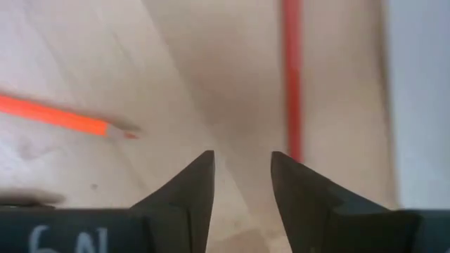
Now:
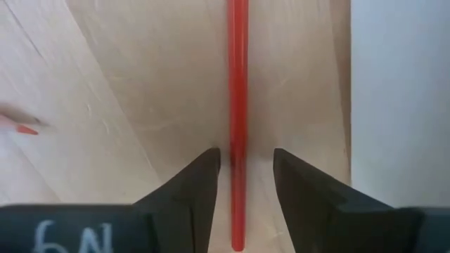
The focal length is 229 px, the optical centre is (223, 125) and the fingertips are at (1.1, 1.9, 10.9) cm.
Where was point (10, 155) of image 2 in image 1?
[118, 160]
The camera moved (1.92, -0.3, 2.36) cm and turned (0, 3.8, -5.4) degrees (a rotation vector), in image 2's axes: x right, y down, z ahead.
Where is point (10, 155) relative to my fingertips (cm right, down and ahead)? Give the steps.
Same point in image 1: (118, 160)
Lens distortion: small
Without the rotation = (118, 160) rotated by (0, -3.8, 5.4) degrees = (96, 150)
Disparity in x = 96 − 10 = 86 px
Pixels from centre = 96 − 223 = -127 px
Depth = (focal length × move right − pixels from centre × move ahead) ÷ disparity = (229 × 1.92 − (-127) × 2.36) ÷ 86 = (439.68 − (-299.72)) ÷ 86 = 739.4 ÷ 86 = 8.6 cm
Right of the camera = (x − centre x) × depth ÷ focal length = (10 − 223) × 8.6 ÷ 229 = -8.0 cm
Down from the camera = (y − centre y) × depth ÷ focal length = (155 − 125) × 8.6 ÷ 229 = 1.1 cm
From the fingertips = (right, down, depth) − fingertips = (-8.0, 1.1, 8.6) − (1.1, 1.9, 10.9) = (-9.1, -0.8, -2.3) cm
Would the fingertips close on that exact spot? no
